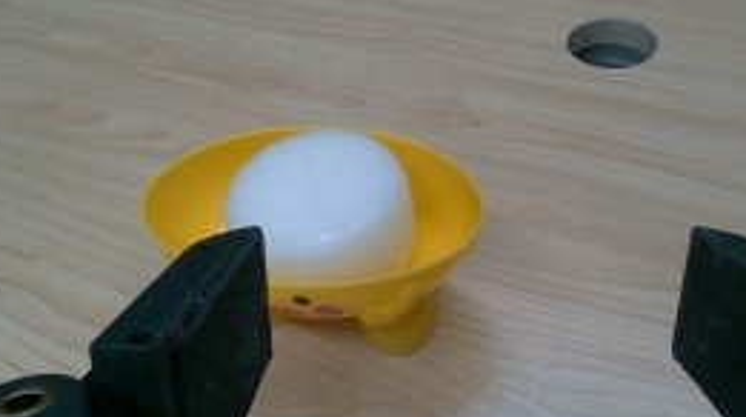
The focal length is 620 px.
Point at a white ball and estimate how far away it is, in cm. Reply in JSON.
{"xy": [318, 189], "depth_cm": 21.0}
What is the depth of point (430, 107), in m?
0.336
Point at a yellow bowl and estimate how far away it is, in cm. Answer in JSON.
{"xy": [387, 301], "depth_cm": 20.2}
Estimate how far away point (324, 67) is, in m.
0.371
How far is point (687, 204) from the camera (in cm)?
27.1
